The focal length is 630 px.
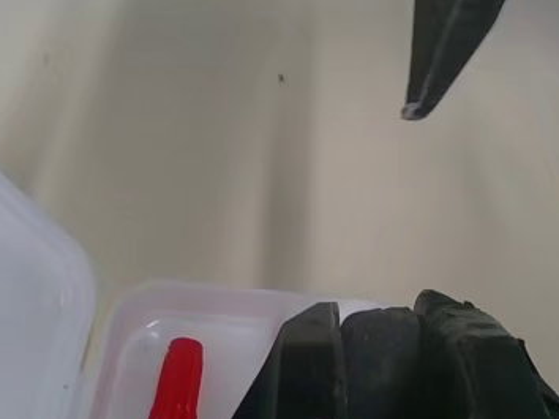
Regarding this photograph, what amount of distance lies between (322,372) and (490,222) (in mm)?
158

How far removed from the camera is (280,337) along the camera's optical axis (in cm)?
7.7

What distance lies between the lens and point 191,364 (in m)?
0.16

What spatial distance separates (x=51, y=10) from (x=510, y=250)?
20.1 centimetres

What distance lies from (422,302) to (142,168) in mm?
142

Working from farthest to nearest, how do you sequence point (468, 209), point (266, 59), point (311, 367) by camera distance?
point (266, 59) → point (468, 209) → point (311, 367)

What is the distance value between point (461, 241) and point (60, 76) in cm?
15.7

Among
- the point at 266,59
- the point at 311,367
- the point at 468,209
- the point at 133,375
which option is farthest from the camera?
the point at 266,59

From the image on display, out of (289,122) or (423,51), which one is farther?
(289,122)

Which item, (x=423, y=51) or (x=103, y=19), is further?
(x=103, y=19)

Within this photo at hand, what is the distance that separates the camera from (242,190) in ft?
0.70

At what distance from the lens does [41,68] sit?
0.795ft

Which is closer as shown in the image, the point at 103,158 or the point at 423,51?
the point at 423,51

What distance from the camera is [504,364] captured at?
6.9cm

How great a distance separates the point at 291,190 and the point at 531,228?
3.31 inches

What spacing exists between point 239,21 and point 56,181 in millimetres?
106

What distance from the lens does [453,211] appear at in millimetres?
213

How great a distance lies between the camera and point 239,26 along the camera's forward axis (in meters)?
0.27

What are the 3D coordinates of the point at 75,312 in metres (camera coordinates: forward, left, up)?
(0.166, 0.053, -0.027)

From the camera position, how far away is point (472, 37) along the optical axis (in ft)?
0.29

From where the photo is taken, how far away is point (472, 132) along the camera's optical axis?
0.782 feet

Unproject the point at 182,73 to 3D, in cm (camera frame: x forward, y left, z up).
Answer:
(24.6, 3.7, 5.1)

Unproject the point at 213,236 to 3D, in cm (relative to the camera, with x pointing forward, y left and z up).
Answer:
(20.0, 2.1, -0.9)
